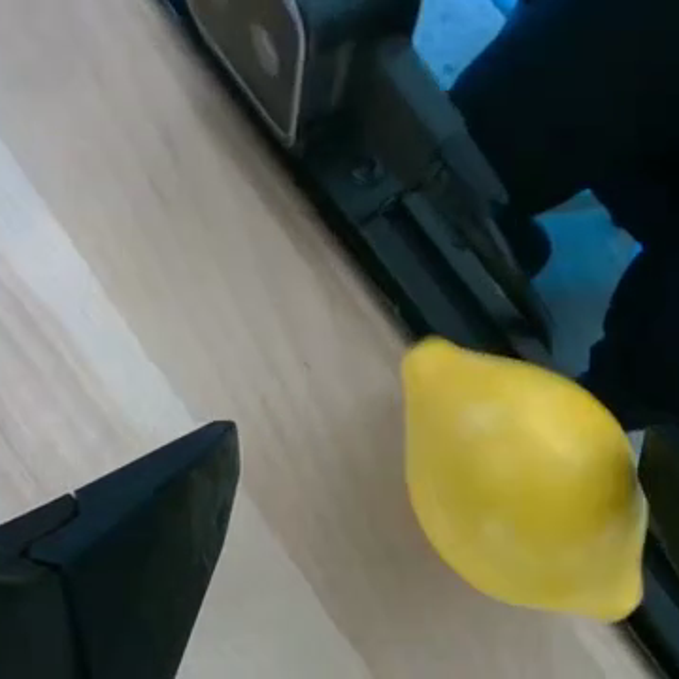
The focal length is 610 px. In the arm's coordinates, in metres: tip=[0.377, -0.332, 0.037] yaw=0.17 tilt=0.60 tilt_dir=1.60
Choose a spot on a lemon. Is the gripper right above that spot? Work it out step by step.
Lemon: pixel (527, 470)
Spot straight below the gripper: (417, 455)
Error right in the picture ≈ 0.018 m
Error up in the picture ≈ -0.003 m
Picture right, in the arm's axes = (cos(yaw), sin(yaw)) = (cos(0.17), sin(0.17)) = (0.986, 0.169)
Picture up, in the arm's axes = (-sin(yaw), cos(yaw)) = (-0.169, 0.986)
Move = error right × picture right + error up × picture up = 0.018 × (0.986, 0.169) + (-0.003) × (-0.169, 0.986) = (0.018, 0.000) m
Goal = tip + move = (0.377, -0.332) + (0.018, 0.000) = (0.395, -0.332) m
Distance to move = √(0.018² + 0.000²) = 0.018 m
Lined up (within 0.02 m)? 0.018 < 0.02, so yes
